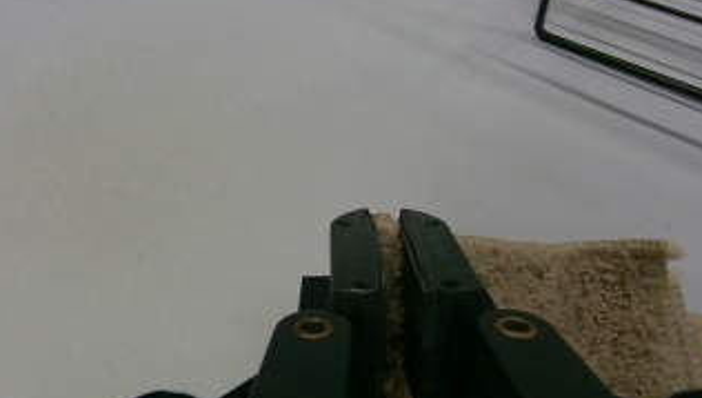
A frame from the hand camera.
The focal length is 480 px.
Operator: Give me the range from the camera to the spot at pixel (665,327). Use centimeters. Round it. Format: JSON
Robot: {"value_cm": 14}
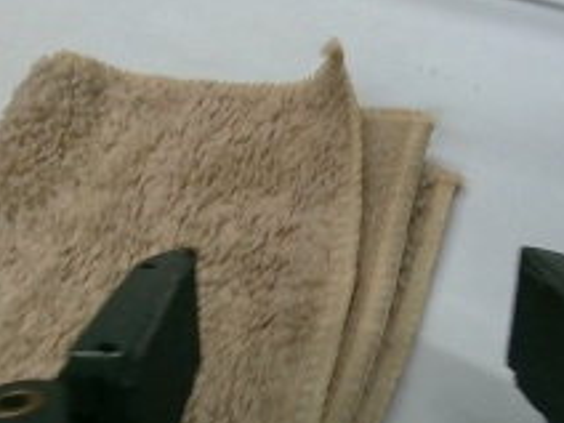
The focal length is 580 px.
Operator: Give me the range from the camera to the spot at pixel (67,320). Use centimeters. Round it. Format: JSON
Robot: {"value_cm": 14}
